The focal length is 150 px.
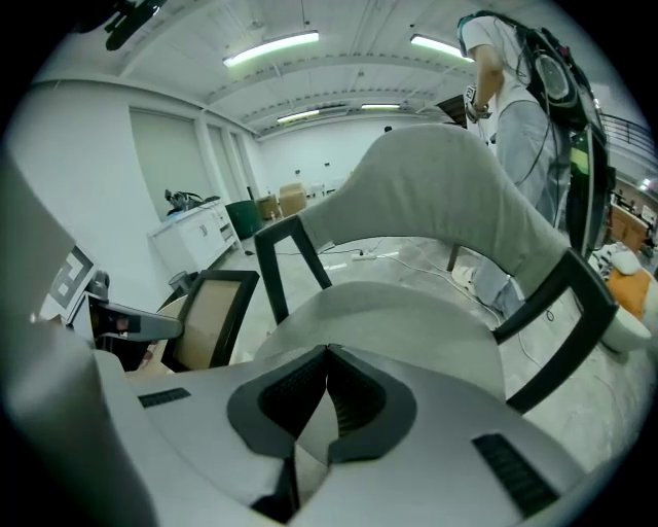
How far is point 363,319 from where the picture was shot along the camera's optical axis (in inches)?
11.47

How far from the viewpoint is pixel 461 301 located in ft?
2.398

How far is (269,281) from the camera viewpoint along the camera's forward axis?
1.004 feet

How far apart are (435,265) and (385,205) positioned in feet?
3.128

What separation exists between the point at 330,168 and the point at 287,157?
156.1 cm

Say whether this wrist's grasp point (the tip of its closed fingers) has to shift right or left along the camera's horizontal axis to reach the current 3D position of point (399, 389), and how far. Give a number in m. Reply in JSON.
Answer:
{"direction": "right", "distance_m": 0.038}

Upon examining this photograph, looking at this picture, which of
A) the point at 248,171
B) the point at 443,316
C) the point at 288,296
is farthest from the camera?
the point at 248,171

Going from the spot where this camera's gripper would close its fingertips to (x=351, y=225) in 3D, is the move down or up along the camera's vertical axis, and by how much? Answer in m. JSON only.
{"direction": "up", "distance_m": 0.161}

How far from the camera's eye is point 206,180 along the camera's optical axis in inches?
89.21

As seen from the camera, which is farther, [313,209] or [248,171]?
[248,171]

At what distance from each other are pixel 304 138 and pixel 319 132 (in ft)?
1.729

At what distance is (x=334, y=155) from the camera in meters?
4.710

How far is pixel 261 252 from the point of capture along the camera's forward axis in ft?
0.927

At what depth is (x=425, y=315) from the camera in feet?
0.891

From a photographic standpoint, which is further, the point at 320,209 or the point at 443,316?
the point at 320,209

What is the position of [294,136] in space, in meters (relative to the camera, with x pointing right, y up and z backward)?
(-1.157, 4.482, -4.282)

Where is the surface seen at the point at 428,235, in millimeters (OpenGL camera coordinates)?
(244, 83, -341)

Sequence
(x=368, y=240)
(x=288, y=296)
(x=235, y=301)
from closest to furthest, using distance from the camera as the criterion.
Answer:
(x=235, y=301) < (x=288, y=296) < (x=368, y=240)

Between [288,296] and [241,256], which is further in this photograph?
[241,256]

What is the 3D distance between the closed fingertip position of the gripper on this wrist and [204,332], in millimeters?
149

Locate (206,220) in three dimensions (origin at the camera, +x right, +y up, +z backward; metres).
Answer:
(-1.448, 0.569, -1.522)

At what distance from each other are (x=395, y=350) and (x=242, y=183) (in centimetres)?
444.1

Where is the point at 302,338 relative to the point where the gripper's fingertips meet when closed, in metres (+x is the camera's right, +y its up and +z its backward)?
(-0.042, -0.076, -0.169)

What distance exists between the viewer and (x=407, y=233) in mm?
367

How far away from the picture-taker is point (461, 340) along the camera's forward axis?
20.8 cm

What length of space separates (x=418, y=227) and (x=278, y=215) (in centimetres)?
370.4

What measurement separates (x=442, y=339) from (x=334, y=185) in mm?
5955
